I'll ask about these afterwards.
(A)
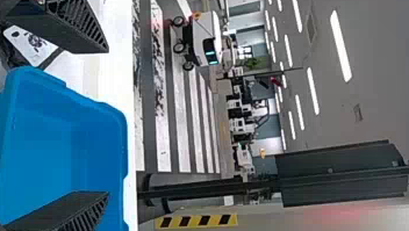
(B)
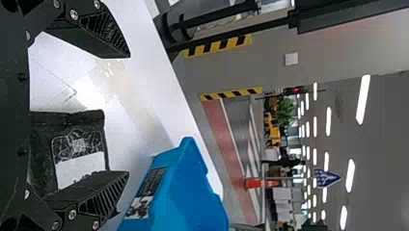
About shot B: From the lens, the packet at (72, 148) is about 22 cm away.
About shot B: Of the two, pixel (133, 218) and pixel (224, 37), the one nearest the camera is pixel (133, 218).
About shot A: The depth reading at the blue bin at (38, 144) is 38 cm.
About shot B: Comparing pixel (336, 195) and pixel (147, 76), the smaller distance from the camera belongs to pixel (147, 76).
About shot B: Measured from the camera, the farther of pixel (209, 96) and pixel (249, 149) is pixel (249, 149).
